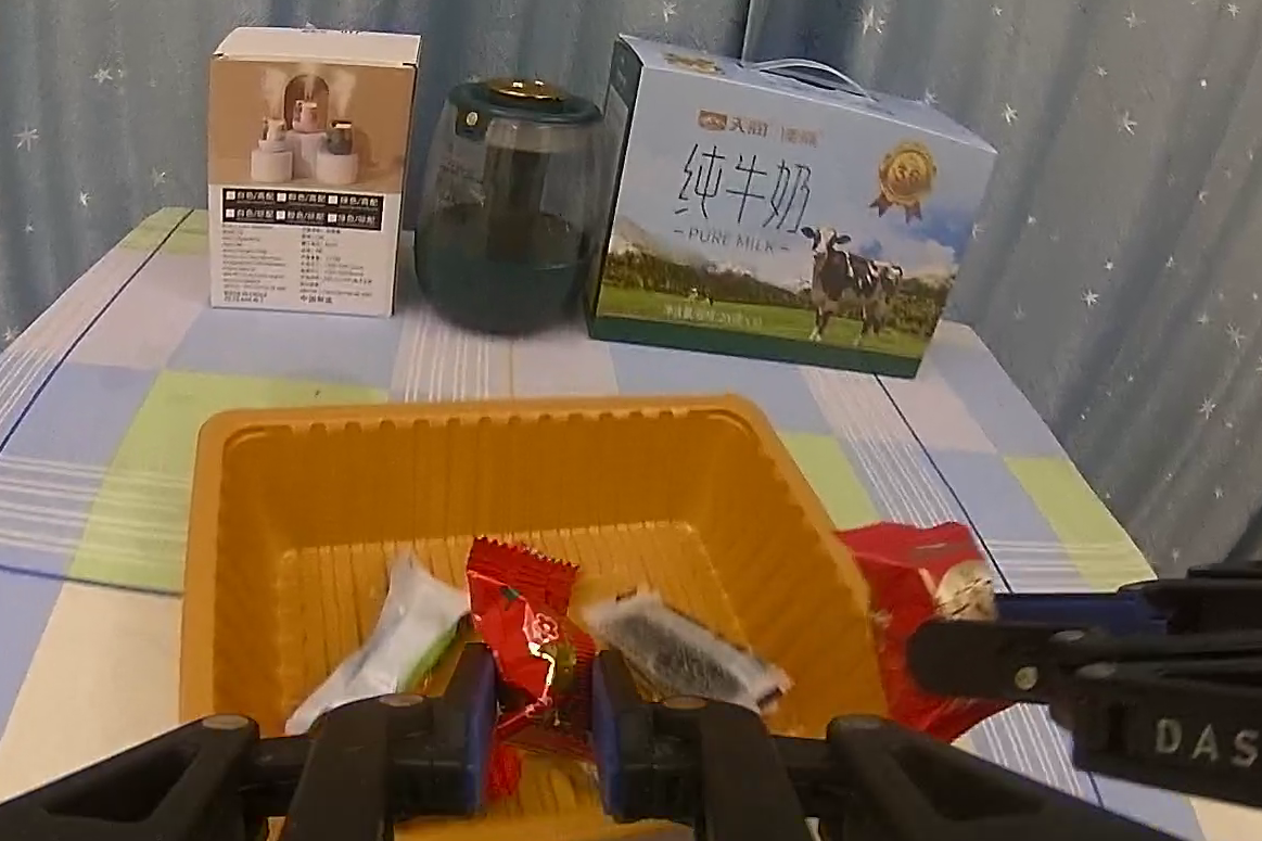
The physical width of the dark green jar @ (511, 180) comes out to 116 mm.
